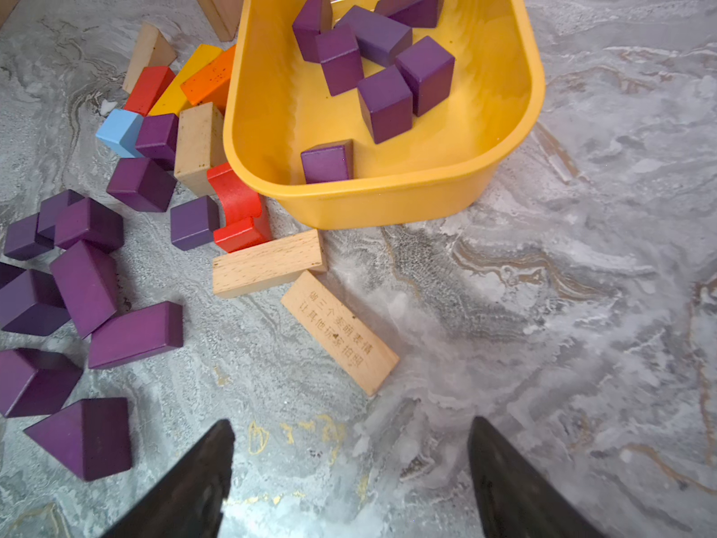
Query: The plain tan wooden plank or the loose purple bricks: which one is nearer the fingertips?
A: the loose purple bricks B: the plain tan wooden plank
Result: B: the plain tan wooden plank
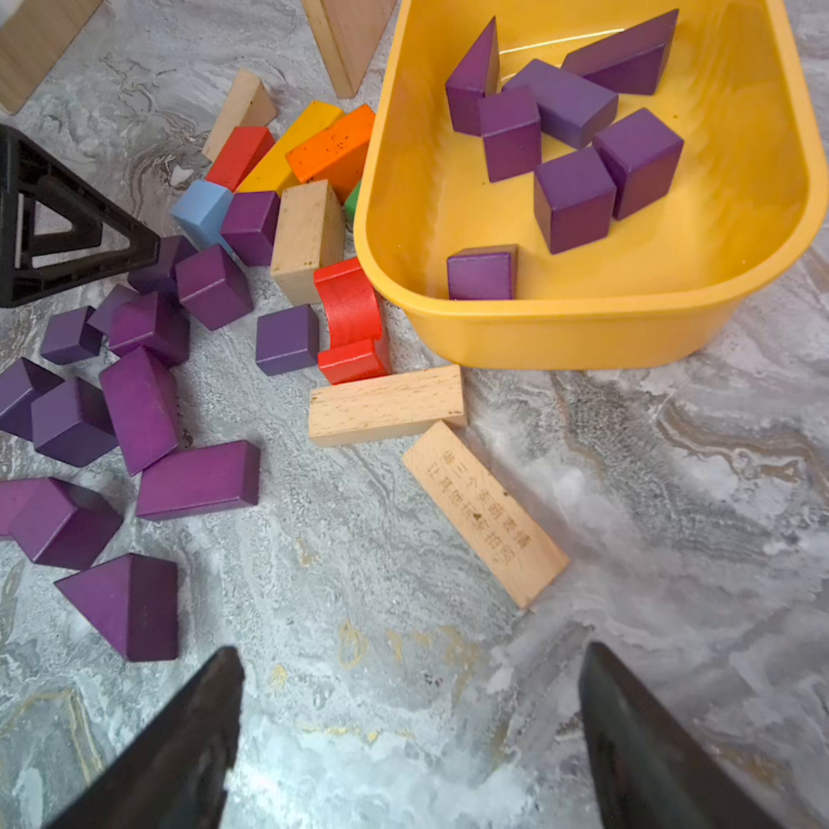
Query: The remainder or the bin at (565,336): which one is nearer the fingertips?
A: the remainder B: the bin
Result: B: the bin
